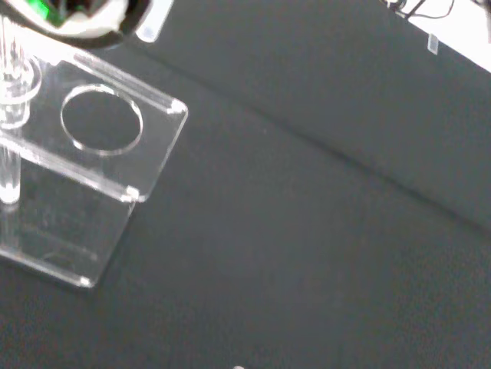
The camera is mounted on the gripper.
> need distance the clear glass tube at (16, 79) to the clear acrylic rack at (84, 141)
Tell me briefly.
8.3in or so.
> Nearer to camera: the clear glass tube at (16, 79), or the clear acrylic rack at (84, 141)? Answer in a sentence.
The clear glass tube is closer.
